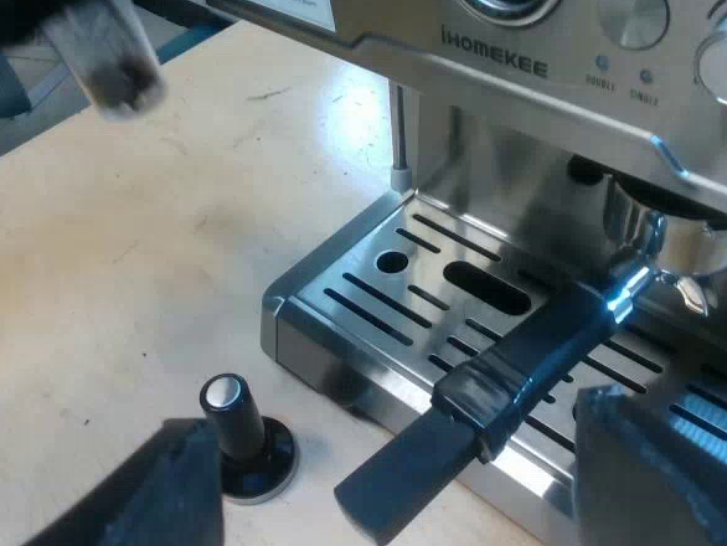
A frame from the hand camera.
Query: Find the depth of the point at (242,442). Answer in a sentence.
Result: The depth of the point at (242,442) is 39.5cm.
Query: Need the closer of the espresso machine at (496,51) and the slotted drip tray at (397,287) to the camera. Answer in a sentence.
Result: Of the two, the espresso machine at (496,51) and the slotted drip tray at (397,287), the one nearest the camera is the espresso machine.
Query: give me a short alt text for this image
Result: A stainless steel espresso machine with a black-handled portafilter on a light wooden table, with a tamper beside it.
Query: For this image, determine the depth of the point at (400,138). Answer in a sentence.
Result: Along the camera's viewing axis, the point at (400,138) is 43.6cm out.
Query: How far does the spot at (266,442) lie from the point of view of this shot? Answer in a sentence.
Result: Relative to the camera, the spot at (266,442) sits at a depth of 41.2cm.
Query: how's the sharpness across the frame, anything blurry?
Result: The coffee machine is fairly clear, but the dark shapes at the bottom edge and the object at the top left are blurry.
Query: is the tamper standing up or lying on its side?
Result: It's standing upright on its base.
